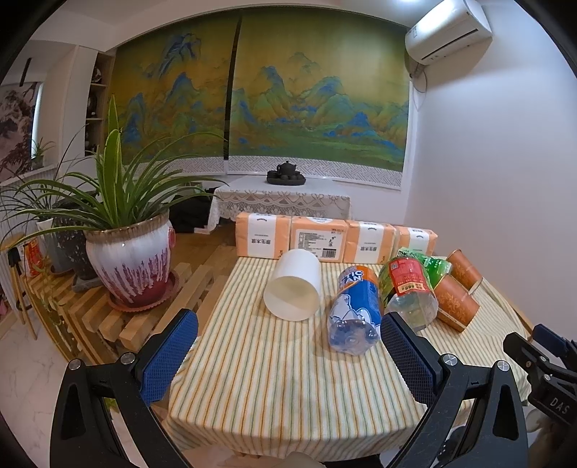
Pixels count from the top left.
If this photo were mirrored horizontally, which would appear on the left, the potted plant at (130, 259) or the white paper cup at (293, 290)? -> the white paper cup
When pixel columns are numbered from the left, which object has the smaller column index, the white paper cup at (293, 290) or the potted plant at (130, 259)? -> the potted plant
